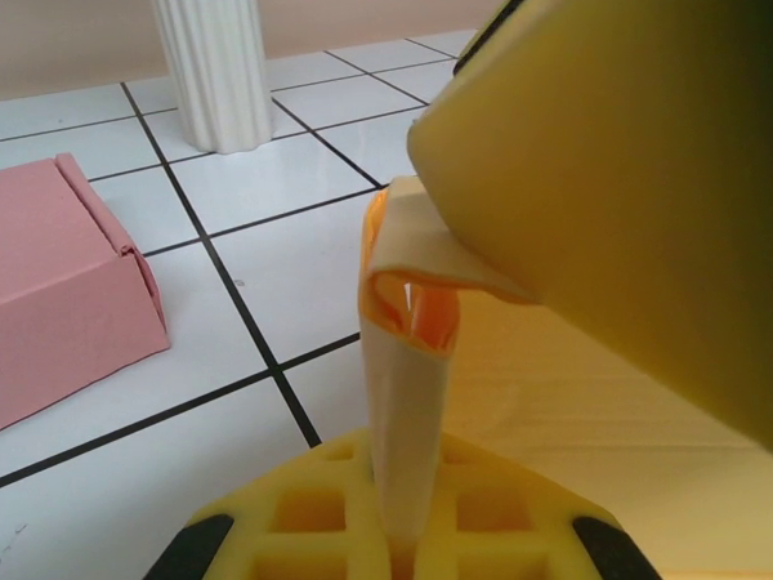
State the lateral offset of the pink paper box at (72, 299) with respect to the gripper tips. [m]
Answer:
Left: 0.104 meters
Compute the distance along the gripper's forward axis from the finger tips to the pink paper box at (72, 299). [m]
Answer:
Approximately 0.071 meters
